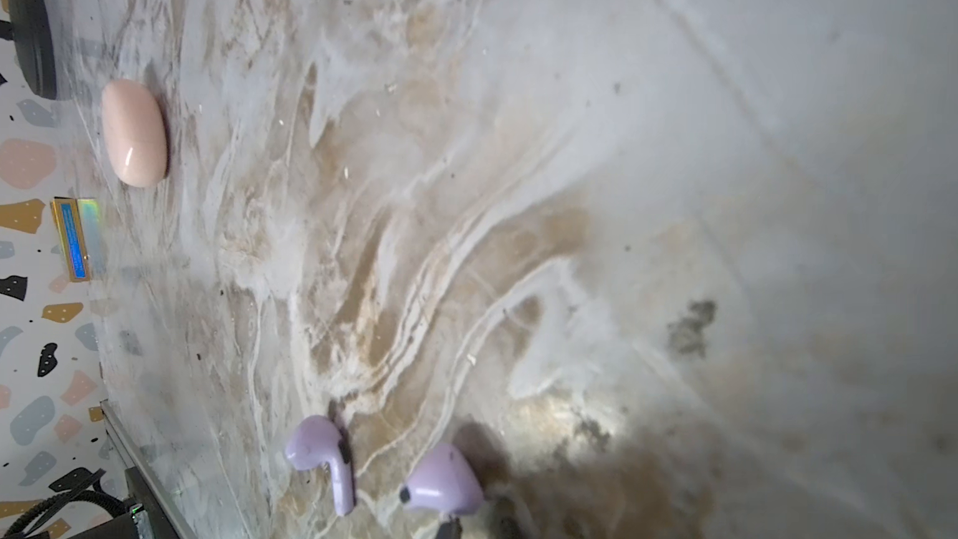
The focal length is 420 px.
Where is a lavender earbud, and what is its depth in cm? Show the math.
Position in the image: (315, 445)
Endpoints: (296, 426), (352, 487)
Size in pixels = sqrt((352 - 296)^2 + (487 - 426)^2) = 83 px
True size: about 2.6 cm
Depth = focal length * true size / size in pixels = 420 * 2.6 / 83 = 13.2 cm
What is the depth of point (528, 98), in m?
0.077
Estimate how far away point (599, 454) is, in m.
0.078
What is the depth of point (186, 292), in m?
0.241
